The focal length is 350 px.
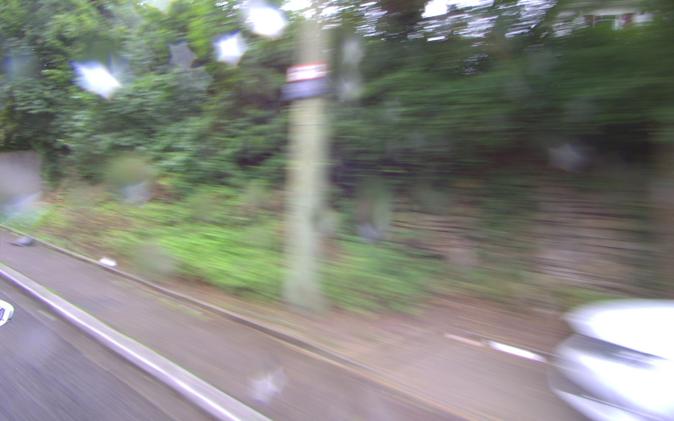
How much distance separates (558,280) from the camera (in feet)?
16.7

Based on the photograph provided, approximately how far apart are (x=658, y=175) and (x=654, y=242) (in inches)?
35.6

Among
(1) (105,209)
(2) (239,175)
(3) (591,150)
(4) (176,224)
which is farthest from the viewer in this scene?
(1) (105,209)

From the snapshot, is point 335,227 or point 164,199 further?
point 164,199

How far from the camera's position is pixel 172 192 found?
25.8 ft

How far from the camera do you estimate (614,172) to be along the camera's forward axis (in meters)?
5.13

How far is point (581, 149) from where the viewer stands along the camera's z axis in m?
5.19

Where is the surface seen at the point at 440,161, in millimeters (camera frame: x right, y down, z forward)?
(1906, -1042, 6466)

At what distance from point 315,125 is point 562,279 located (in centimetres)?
432

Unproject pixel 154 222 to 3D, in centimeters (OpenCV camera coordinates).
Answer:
(-374, 6, 707)

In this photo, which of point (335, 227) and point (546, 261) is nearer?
point (546, 261)

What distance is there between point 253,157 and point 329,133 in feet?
10.9

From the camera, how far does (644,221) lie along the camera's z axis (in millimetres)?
4855

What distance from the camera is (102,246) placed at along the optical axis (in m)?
7.14

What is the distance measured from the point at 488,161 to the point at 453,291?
7.52 feet

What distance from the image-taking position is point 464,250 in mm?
5953

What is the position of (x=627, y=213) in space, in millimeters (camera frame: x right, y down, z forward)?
(4065, -85, 4879)

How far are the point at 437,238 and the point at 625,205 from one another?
105 inches

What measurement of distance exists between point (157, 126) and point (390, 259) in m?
8.70

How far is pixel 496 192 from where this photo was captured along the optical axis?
5.63 meters

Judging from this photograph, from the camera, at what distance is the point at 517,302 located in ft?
15.8

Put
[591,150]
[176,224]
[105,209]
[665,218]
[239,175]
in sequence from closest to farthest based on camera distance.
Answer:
1. [665,218]
2. [591,150]
3. [176,224]
4. [239,175]
5. [105,209]

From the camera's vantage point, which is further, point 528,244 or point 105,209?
point 105,209
